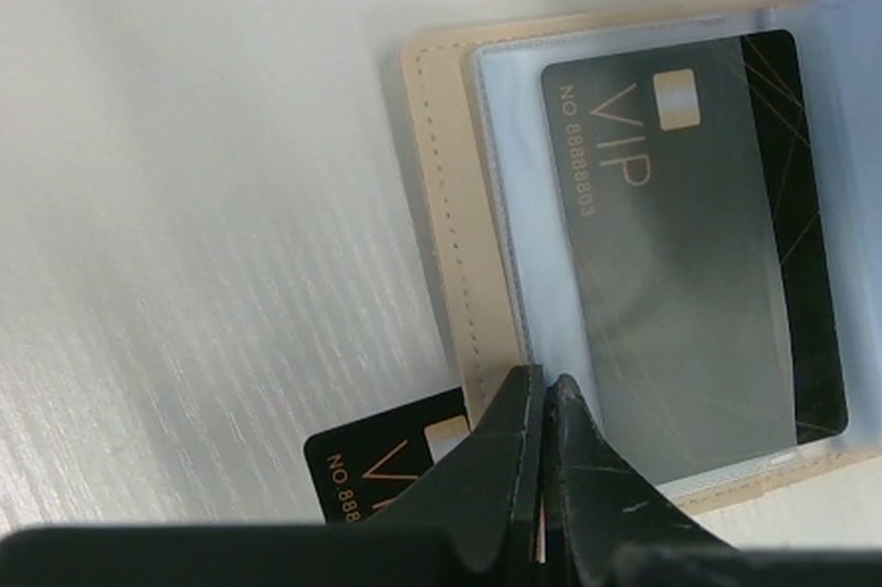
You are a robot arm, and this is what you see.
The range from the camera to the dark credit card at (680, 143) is 15.3 cm.
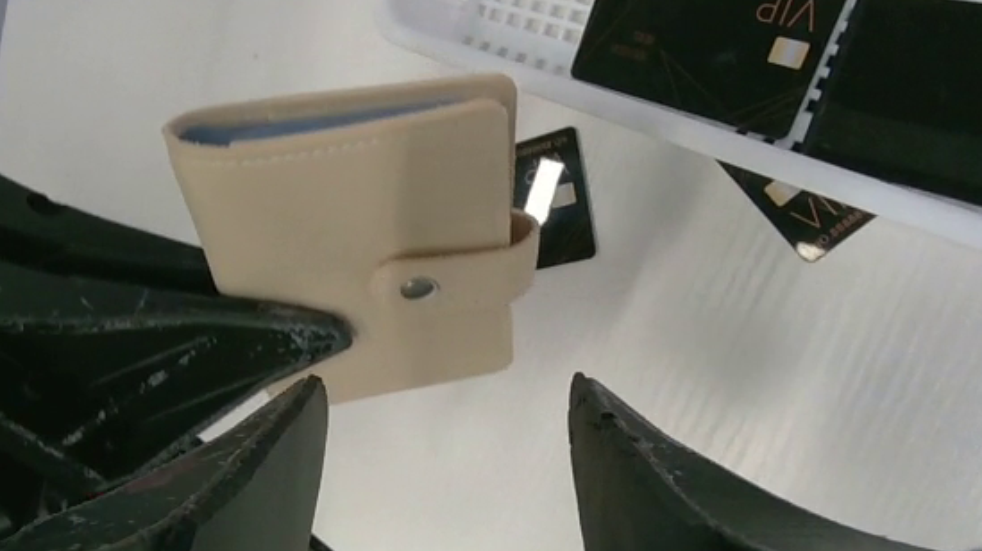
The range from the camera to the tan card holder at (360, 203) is 16.5 cm.
